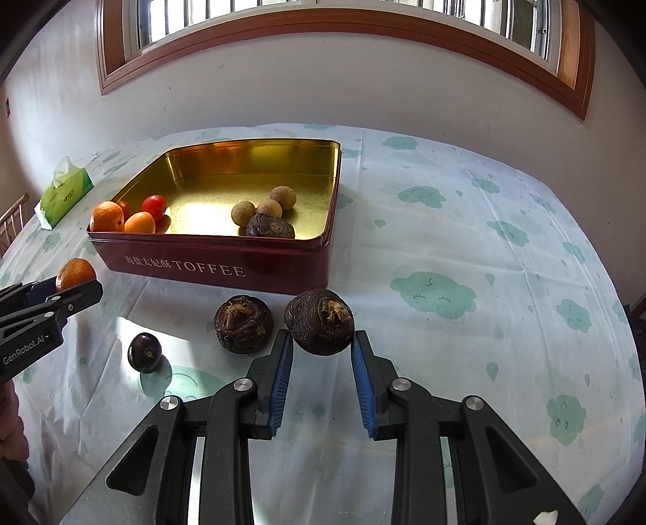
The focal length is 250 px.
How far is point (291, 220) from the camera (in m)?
0.231
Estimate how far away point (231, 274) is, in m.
0.166
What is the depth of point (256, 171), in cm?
29.0
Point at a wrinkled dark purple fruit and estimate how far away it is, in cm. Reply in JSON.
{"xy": [263, 225], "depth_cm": 18.1}
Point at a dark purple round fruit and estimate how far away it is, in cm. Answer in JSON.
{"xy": [144, 350], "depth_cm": 12.3}
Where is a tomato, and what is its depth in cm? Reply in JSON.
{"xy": [156, 204], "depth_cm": 22.0}
